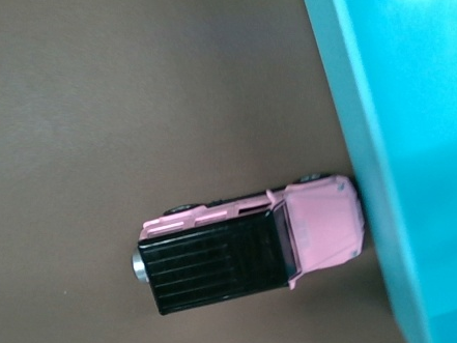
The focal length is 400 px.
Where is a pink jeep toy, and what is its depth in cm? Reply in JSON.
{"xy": [217, 251], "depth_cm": 20.2}
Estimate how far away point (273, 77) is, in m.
0.22
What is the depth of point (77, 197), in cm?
23.8
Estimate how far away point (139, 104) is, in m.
0.23
